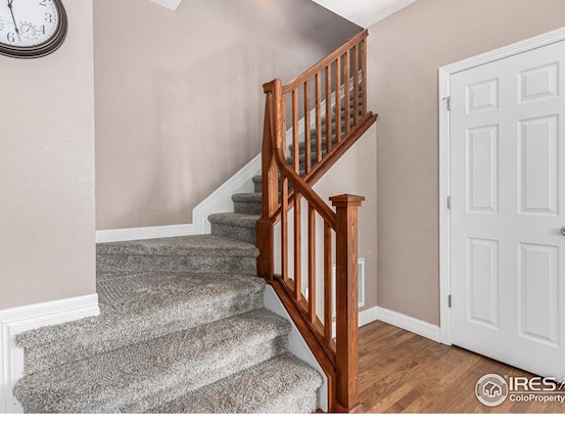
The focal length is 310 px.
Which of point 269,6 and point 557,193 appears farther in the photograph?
point 269,6

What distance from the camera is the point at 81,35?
1.42 meters

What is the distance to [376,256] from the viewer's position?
2.80 metres

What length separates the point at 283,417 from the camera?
4.18ft

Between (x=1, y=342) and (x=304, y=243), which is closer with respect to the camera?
(x=1, y=342)

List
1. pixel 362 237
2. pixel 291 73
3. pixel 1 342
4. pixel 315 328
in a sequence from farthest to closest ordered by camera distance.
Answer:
pixel 291 73
pixel 362 237
pixel 315 328
pixel 1 342

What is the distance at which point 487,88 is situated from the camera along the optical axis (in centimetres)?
206

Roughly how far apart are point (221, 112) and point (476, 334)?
2.70 meters

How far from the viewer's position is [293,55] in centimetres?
337

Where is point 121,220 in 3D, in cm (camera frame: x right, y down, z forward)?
(-128, 6, 238)

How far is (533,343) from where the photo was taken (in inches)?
76.0

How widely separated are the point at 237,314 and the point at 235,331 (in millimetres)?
209

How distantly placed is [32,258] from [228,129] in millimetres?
1945

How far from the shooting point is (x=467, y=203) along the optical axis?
7.25 ft

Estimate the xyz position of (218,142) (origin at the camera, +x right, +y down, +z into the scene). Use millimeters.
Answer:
(-604, -650, 2829)

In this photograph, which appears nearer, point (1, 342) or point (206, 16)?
point (1, 342)

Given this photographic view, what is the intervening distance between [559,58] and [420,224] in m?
1.29

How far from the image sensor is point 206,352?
4.82 feet

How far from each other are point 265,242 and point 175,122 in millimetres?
1385

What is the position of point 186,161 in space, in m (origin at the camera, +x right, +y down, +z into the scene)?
(-0.85, -0.44, 2.66)

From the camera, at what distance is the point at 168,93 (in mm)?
2537

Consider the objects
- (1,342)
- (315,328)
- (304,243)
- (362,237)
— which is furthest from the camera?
(362,237)

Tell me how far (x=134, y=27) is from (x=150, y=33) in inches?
4.9
